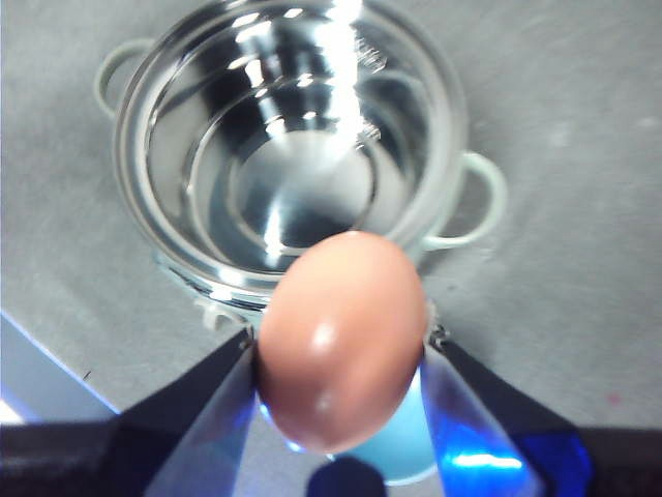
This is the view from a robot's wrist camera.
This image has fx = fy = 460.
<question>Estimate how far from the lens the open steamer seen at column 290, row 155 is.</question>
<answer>Judging by eye, the open steamer seen at column 290, row 155 is 44.8 centimetres from the camera.</answer>
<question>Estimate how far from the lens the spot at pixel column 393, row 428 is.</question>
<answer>Judging by eye, the spot at pixel column 393, row 428 is 38.3 centimetres from the camera.</answer>
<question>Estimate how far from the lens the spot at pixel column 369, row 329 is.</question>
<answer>Judging by eye, the spot at pixel column 369, row 329 is 11.4 centimetres from the camera.</answer>
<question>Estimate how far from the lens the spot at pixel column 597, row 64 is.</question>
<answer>Judging by eye, the spot at pixel column 597, row 64 is 48.2 centimetres from the camera.</answer>
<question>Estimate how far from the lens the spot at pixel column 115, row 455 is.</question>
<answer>Judging by eye, the spot at pixel column 115, row 455 is 6.7 centimetres from the camera.</answer>
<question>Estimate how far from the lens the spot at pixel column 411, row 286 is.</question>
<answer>Judging by eye, the spot at pixel column 411, row 286 is 12.7 centimetres from the camera.</answer>
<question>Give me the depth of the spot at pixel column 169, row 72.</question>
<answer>The spot at pixel column 169, row 72 sits 34.2 centimetres from the camera.</answer>
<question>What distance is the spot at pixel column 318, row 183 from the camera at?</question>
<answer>The depth of the spot at pixel column 318, row 183 is 43.7 centimetres.</answer>
